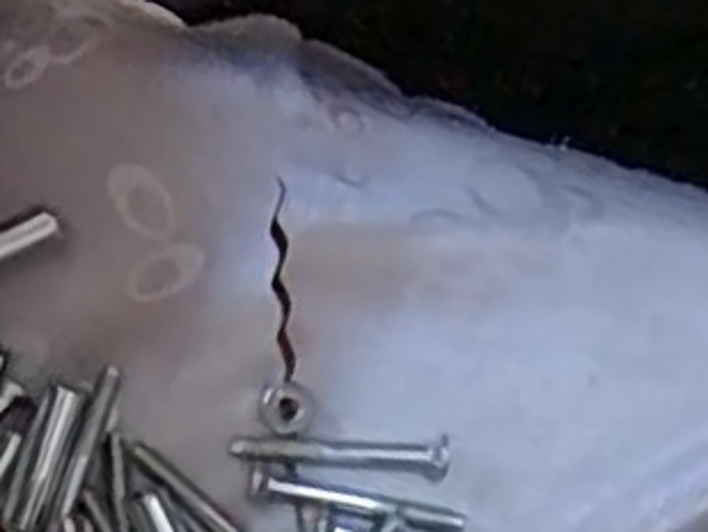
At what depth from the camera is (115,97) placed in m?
0.39

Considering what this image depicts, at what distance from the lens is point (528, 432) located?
373mm

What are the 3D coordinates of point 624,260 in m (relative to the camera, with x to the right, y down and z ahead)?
(0.072, -0.001, 0.385)

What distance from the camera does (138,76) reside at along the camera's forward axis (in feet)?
1.28

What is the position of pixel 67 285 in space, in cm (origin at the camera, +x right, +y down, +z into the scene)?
(-7.7, 0.5, 37.3)

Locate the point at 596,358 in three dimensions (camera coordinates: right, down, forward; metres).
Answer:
(0.064, 0.025, 0.379)

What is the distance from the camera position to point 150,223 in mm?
378

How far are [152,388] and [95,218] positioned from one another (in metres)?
0.05

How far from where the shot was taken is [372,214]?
38.2 cm

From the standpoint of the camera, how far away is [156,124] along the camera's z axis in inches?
15.13

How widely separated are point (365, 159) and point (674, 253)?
0.09 metres

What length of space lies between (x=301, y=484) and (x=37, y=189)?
108 millimetres

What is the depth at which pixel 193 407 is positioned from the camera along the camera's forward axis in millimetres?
367

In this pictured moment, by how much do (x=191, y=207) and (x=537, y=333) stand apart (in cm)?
9.9

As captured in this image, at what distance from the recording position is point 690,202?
15.56 inches

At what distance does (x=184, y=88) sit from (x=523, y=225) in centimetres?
10.1

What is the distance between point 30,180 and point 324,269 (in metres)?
0.08

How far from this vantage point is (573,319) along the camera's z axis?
0.38 m
